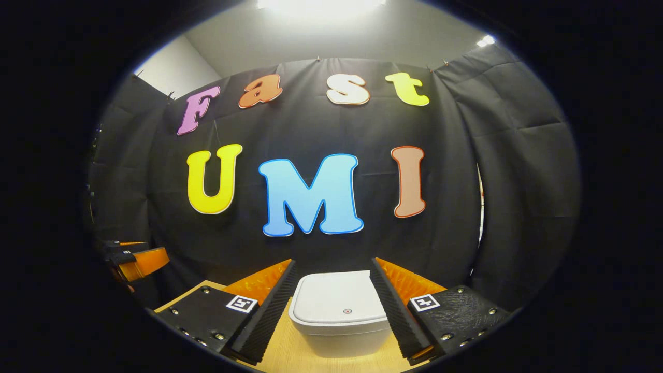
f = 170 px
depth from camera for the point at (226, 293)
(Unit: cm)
6.3 centimetres

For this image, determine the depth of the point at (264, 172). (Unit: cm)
54.1 centimetres

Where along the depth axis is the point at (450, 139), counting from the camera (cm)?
55.7 centimetres

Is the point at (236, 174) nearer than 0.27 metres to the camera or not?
no

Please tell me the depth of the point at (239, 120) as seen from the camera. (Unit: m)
0.560 metres

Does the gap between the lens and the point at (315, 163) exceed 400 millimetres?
yes

